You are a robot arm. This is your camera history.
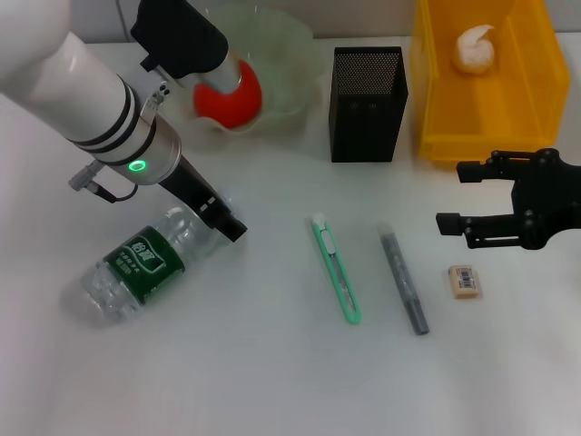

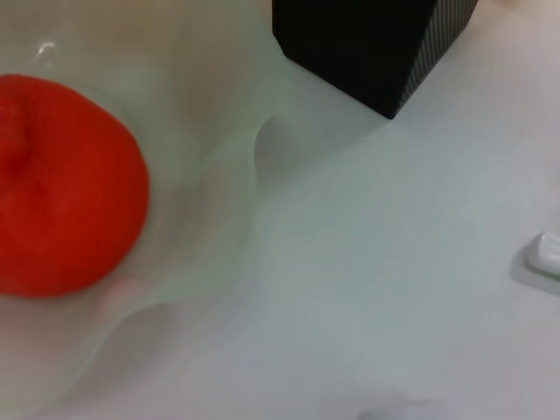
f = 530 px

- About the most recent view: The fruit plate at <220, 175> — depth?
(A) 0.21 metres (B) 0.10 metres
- A
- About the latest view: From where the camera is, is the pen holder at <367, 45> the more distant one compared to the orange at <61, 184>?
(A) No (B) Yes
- B
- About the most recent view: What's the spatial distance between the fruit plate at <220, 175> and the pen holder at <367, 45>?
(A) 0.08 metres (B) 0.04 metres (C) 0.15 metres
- A
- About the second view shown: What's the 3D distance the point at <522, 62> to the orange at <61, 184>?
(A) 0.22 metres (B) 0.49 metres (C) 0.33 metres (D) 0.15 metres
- A
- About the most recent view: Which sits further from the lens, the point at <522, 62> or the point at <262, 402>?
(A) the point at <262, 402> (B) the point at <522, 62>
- B
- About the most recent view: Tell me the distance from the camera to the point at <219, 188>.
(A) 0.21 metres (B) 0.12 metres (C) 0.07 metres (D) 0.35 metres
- A
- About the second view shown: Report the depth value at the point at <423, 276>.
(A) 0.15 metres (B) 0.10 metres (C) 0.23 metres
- C
